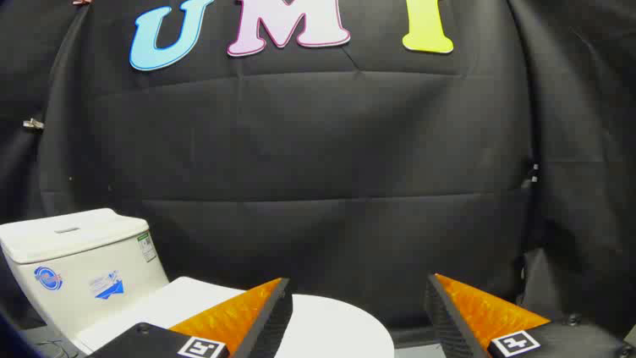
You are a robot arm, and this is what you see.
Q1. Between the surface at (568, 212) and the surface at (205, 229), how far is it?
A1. approx 104.9 cm

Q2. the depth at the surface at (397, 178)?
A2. It's roughly 71.1 cm from the lens.

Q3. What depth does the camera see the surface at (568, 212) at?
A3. Roughly 54.7 cm from the viewpoint.

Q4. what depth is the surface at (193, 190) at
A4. It's 73.8 cm away.

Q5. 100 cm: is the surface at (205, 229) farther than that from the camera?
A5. no

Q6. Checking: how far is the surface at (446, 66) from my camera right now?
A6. Estimated at 68.1 cm.

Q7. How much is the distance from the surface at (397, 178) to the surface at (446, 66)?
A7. Looks like 40.7 cm.

